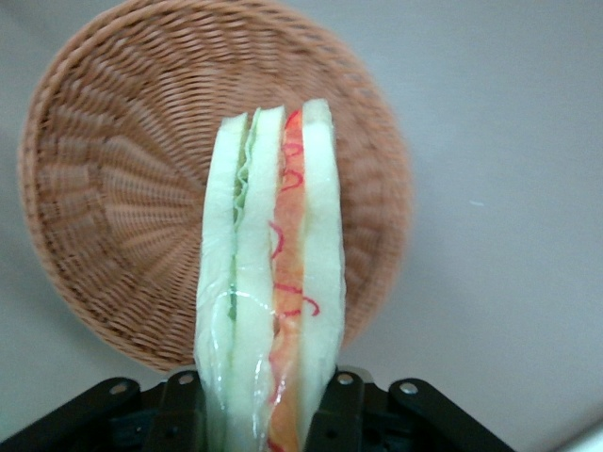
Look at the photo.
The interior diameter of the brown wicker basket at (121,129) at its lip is 272 millimeters.
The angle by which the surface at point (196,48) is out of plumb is 31 deg.
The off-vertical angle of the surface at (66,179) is 32 deg.
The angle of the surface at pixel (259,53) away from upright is 36 deg.
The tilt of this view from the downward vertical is 15 deg.
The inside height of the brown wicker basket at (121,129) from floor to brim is 46 millimeters.
